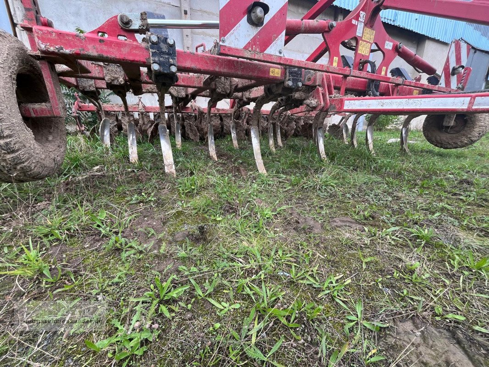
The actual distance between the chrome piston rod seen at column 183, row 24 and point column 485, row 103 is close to 1.75 m.
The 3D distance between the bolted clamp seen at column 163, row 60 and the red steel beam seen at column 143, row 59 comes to 0.09 m.
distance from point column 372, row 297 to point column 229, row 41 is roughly 1.31 m
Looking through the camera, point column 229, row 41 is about 1.29 m away.
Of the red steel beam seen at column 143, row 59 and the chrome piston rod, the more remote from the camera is the chrome piston rod.
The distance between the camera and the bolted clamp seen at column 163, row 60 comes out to 1.23 m.
